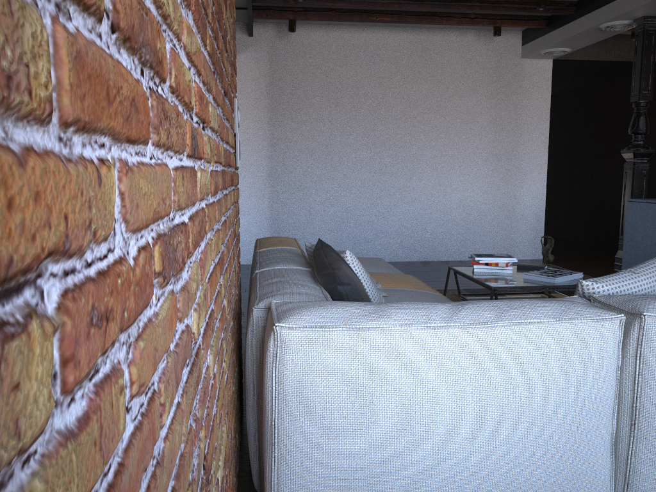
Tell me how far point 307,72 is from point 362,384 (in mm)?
5499

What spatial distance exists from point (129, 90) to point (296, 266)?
2131 mm

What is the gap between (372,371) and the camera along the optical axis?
5.03 ft

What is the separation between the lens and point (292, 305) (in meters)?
1.65

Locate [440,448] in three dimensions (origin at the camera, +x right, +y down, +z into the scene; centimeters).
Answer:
(31, 54, 155)

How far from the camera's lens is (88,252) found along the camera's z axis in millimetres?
315

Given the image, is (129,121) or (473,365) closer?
(129,121)

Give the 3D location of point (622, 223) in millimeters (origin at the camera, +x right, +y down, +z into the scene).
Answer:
(2699, -236, 5209)

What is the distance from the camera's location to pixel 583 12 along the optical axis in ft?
17.8

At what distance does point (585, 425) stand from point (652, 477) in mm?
288

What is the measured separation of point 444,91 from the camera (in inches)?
264

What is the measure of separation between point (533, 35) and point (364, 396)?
6.09 meters

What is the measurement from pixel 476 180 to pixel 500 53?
1.51 metres

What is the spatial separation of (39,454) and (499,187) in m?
7.09

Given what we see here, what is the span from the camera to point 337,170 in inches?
262

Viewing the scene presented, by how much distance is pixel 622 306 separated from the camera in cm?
174

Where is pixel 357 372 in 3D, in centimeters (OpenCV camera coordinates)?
(8, 33, 153)

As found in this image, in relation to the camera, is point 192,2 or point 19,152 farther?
point 192,2

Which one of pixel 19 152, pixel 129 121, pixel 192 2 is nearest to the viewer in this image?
pixel 19 152

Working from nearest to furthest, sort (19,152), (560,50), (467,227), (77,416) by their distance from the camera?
(19,152) < (77,416) < (560,50) < (467,227)

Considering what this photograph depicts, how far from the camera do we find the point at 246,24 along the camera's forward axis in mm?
6330

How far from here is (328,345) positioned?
1526 mm
